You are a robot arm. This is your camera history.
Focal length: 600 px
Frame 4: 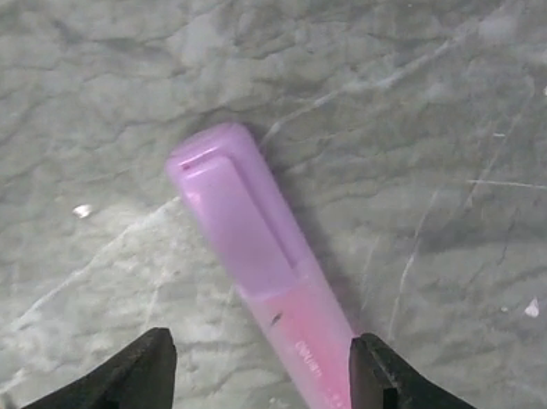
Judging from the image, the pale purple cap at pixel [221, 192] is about 4.6 centimetres long.
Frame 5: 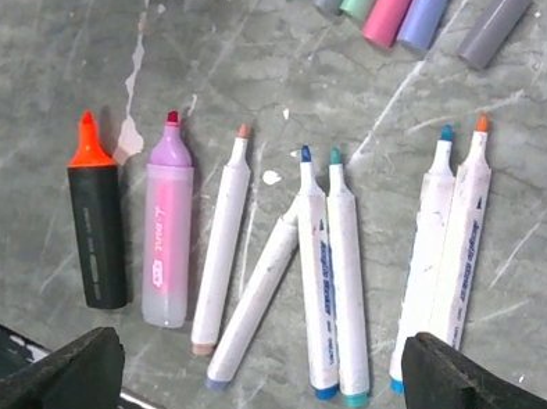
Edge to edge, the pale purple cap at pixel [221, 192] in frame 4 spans 2.1 centimetres.
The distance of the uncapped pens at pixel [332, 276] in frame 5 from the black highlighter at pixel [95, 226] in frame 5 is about 12.4 centimetres.
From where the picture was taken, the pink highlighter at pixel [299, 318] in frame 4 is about 16.6 centimetres away.
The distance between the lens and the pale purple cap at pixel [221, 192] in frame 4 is 14.7 centimetres.
